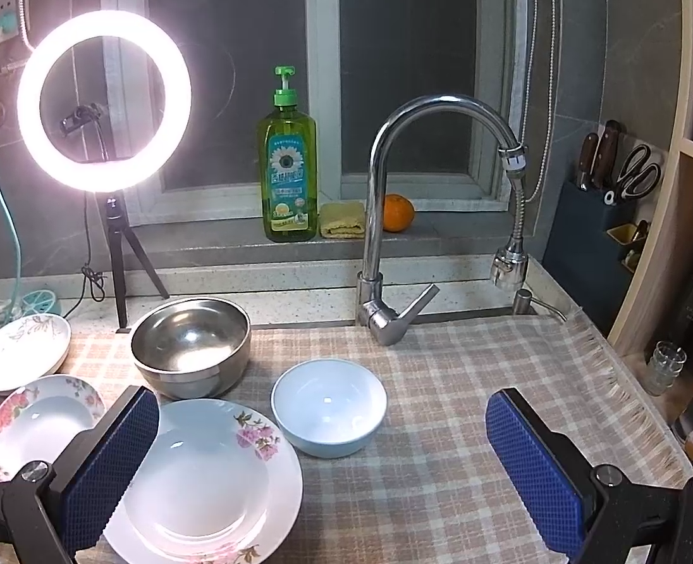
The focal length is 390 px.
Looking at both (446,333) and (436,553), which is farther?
(446,333)

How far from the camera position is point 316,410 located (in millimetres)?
392

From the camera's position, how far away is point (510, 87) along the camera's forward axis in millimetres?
659

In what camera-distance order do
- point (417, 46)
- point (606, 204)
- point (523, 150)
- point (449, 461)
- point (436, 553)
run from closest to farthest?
point (436, 553), point (449, 461), point (523, 150), point (606, 204), point (417, 46)

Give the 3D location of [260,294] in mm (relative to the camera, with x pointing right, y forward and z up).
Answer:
(-149, 668, -22)

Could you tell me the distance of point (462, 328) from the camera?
0.548m

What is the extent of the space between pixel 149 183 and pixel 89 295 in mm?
250

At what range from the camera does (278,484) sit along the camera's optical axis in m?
0.315

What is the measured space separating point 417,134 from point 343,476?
64.9 centimetres

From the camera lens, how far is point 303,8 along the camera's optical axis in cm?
56.1

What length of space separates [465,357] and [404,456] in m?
0.176

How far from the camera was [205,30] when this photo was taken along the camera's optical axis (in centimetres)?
55.6

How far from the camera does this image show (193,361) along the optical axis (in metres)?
0.439

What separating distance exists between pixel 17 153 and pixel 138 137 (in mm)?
240

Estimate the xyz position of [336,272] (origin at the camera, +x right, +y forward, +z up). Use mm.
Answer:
(-18, 676, 16)

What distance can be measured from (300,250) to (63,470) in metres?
0.601

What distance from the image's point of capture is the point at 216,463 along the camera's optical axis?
0.345 m

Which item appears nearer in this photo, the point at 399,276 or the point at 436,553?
the point at 436,553

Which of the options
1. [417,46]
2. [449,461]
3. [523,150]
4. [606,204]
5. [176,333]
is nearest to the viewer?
[449,461]

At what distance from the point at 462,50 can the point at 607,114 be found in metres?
0.309

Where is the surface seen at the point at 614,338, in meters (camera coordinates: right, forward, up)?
(0.403, 0.481, -0.086)

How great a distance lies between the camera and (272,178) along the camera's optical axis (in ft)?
1.906

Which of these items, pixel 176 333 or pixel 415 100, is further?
pixel 176 333
